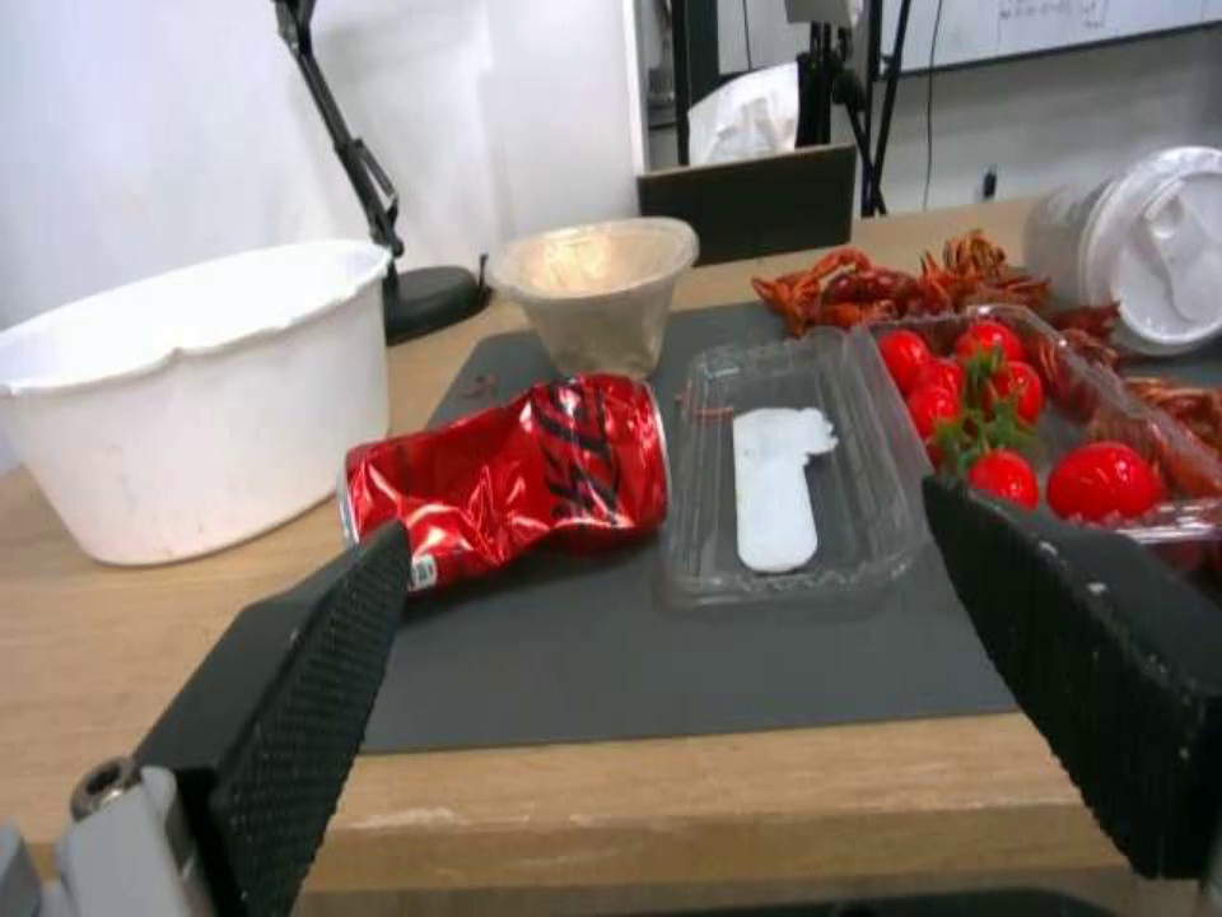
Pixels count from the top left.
[request] How much does the crushed red can measure along its longest side (inches)?
[reply] I'd put the crushed red can at 5.3 inches.
[request] Work out how far the round white bowl at (185, 409) is from the camera's viewpoint. I need it in inches.
[reply] Somewhere near 11.9 inches.
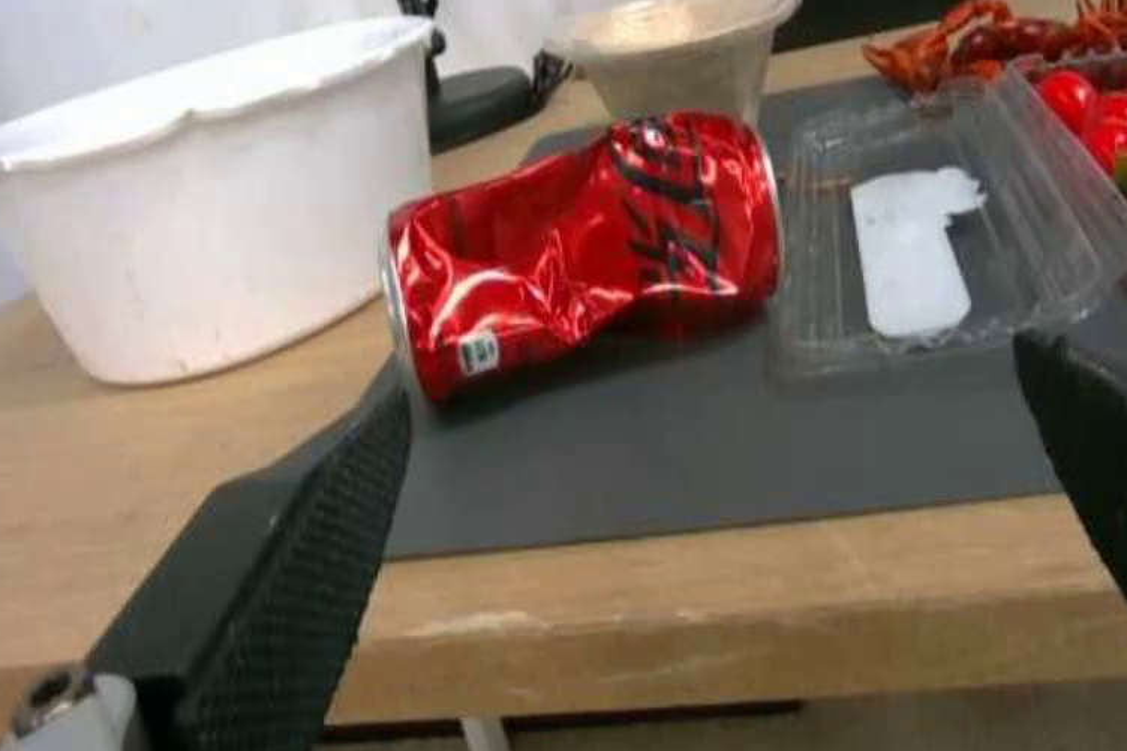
[request] Work out how far the crushed red can is from the camera's viewpoint. I need it in inches.
[reply] Somewhere near 10.2 inches.
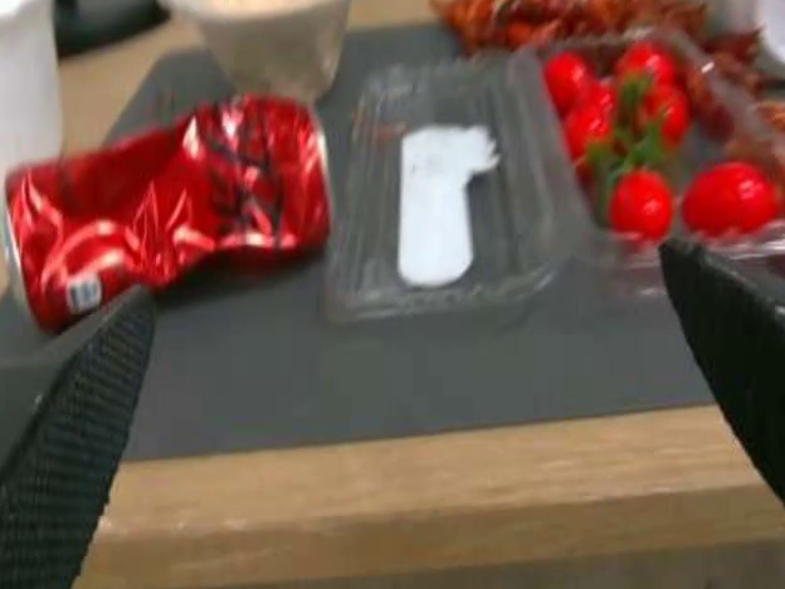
[request] Work out how far the beige bowl is from the camera's viewpoint. I need it in inches.
[reply] Somewhere near 14.4 inches.
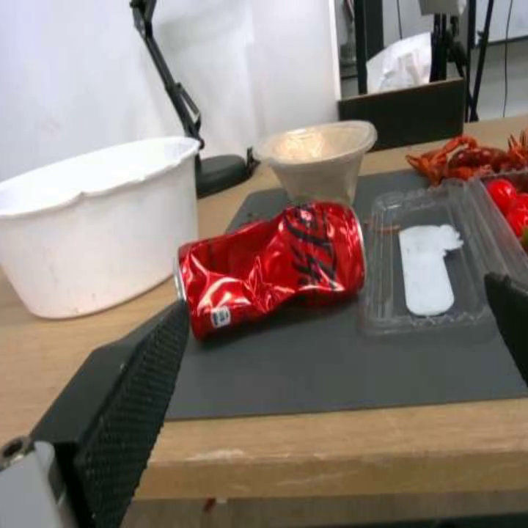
[request] Work out how far the crushed red can is from the camera's viewpoint. I need it in inches.
[reply] Somewhere near 10.6 inches.
